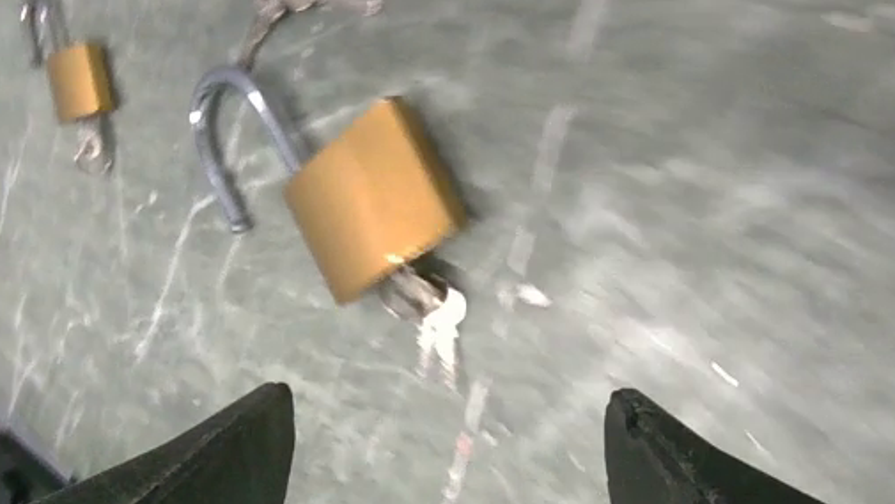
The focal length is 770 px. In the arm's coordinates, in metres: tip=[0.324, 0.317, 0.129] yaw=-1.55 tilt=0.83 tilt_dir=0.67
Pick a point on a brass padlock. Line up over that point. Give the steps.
Brass padlock: at (71, 61)
Going straight down, the gripper lands at: (655, 295)
Gap right in the image ≈ -0.280 m
Gap up in the image ≈ 0.078 m
Image right, in the arm's axes = (cos(yaw), sin(yaw)) = (cos(-1.55), sin(-1.55)) = (0.021, -1.000)
Image up, in the arm's axes = (-sin(yaw), cos(yaw)) = (1.000, 0.021)
Move = gap right × image right + gap up × image up = -0.280 × (0.021, -1.000) + 0.078 × (1.000, 0.021) = (0.072, 0.282) m
Goal = tip + move = (0.324, 0.317) + (0.072, 0.282) = (0.396, 0.599) m
Distance to move = √(0.072² + 0.282²) = 0.291 m
Lined up before the move (within 0.02 m)? 0.291 ≥ 0.02, so no
